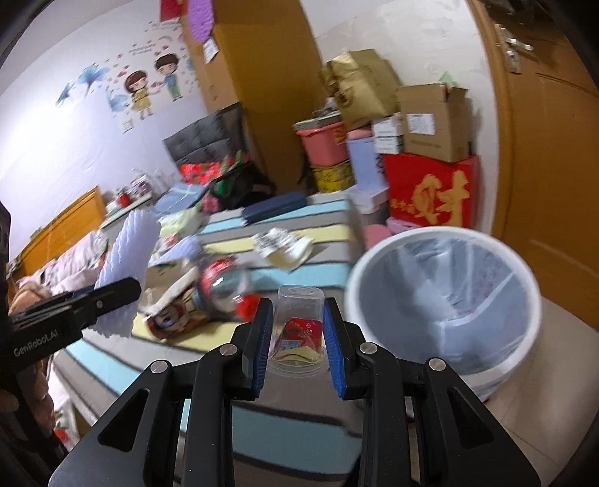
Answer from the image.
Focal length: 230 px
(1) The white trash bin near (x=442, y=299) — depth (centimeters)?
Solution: approx. 32 cm
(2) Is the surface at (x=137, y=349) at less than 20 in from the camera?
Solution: yes
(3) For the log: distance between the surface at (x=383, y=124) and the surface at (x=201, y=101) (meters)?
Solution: approx. 1.44 m
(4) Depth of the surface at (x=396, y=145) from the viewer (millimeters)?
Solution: approx. 762 mm
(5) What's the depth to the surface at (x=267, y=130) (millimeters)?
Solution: approx. 1033 mm
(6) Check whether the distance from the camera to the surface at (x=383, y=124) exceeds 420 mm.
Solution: yes
